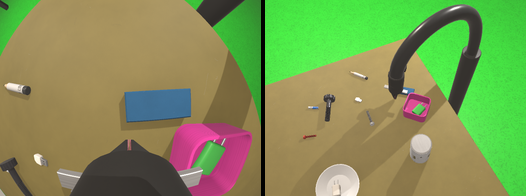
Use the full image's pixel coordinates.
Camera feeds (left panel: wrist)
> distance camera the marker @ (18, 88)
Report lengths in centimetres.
12.6 cm
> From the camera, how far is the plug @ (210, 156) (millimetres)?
115 mm
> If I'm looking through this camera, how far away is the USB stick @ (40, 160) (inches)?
5.3 in
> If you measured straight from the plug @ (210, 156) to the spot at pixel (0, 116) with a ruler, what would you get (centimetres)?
40.1 cm
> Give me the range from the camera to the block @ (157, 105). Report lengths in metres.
0.117 m
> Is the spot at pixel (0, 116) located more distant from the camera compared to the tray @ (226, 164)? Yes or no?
yes
